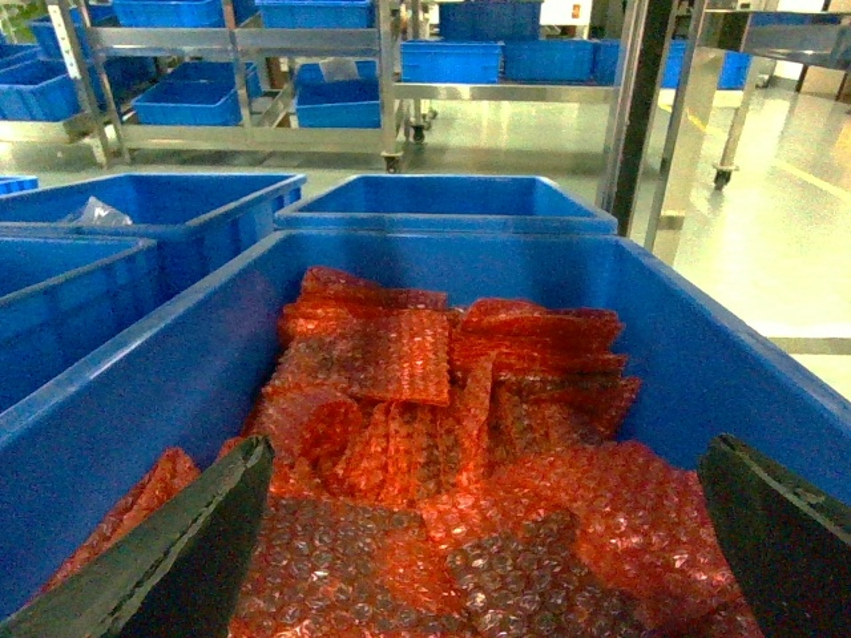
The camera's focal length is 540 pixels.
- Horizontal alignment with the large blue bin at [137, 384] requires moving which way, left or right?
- Left, that's it.
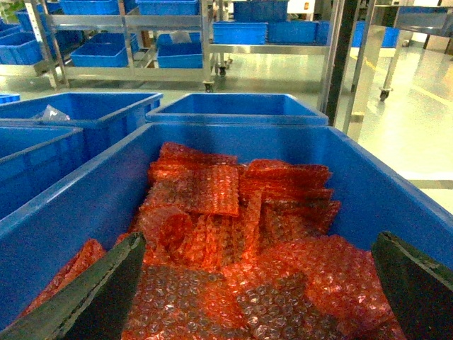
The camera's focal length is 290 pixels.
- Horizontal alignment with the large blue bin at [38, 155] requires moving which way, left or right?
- Left, that's it.
